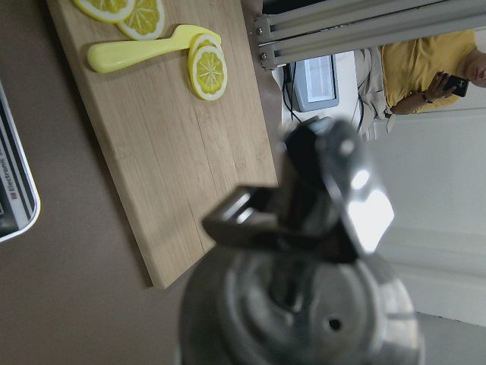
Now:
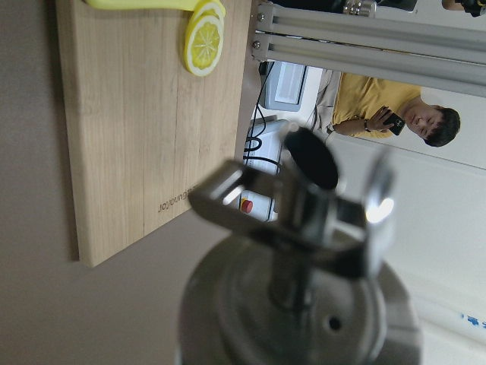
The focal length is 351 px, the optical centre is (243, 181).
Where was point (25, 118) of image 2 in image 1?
[76, 175]
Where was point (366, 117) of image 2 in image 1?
[423, 89]
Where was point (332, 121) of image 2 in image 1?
[388, 104]
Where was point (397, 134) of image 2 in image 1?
[463, 95]
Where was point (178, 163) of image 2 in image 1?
[218, 181]
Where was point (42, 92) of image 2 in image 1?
[83, 151]
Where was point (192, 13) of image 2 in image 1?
[189, 49]
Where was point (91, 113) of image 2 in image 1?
[125, 157]
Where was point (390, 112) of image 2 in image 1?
[447, 75]
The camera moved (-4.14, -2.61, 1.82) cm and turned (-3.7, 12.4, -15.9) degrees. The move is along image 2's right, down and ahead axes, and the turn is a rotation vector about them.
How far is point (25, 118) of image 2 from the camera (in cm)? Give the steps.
Match in image 1: (76, 175)
Lens distortion: small
Corrected for the turn = (76, 175) rotated by (3.7, -12.4, 15.9) degrees = (-17, 86)
Disparity in x = -17 - 25 = -42 px
Pixels from centre = -17 - 243 = -260 px
Depth = (focal length · move right - pixels from centre · move ahead) / disparity = (351 · (-4.14) - (-260) · 1.82) / (-42) = (-1453.14 - (-473.2)) / (-42) = -979.94 / (-42) = 23.3 cm
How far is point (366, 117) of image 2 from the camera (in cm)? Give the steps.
Match in image 1: (423, 89)
Lens distortion: small
Corrected for the turn = (423, 89) rotated by (3.7, -12.4, 15.9) degrees = (357, 113)
Disparity in x = 357 - 366 = -9 px, too small to triangulate
Estimated depth ≈ 191.3 cm
